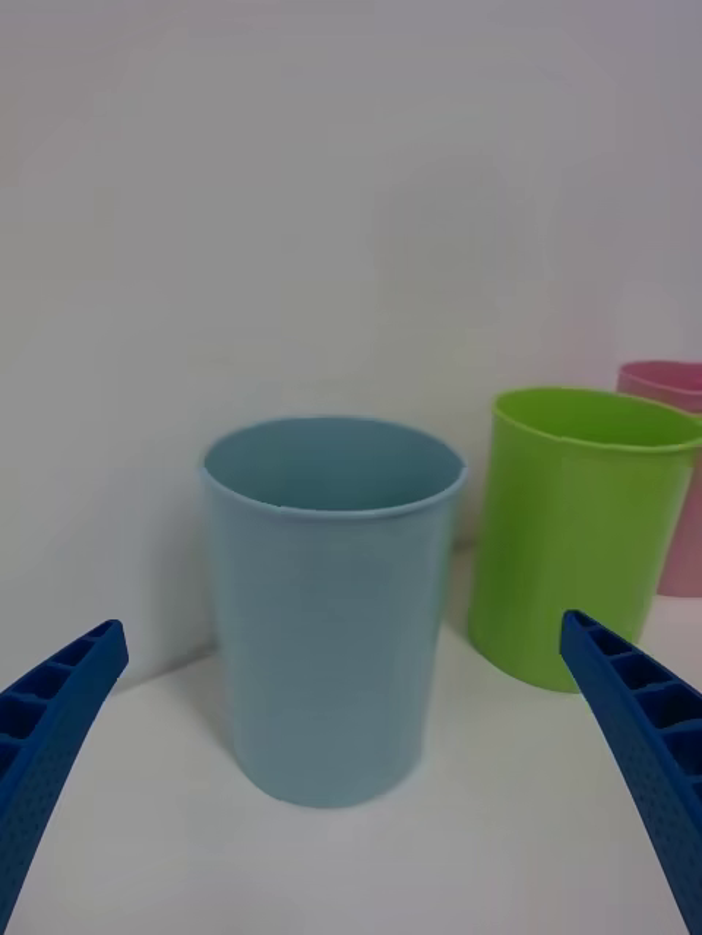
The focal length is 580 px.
Between the lime green bin at 578,533 and the light blue bin at 331,607, what's the distance?
Answer: Straight-line distance, the lime green bin at 578,533 to the light blue bin at 331,607: 21.5 cm.
Determine whether the light blue bin at 331,607 is wider than 30 cm. Yes or no?
Answer: no
what length is the light blue bin at 331,607
Answer: The real-world length of the light blue bin at 331,607 comes to approximately 26.6 cm.
